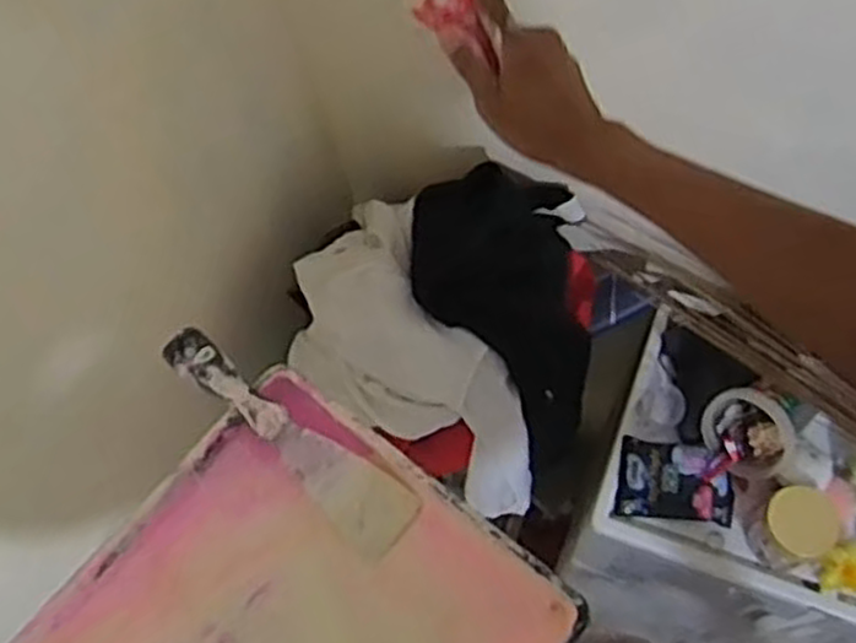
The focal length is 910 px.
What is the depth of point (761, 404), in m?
1.198
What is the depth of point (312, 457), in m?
0.606
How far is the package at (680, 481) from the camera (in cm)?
125.3
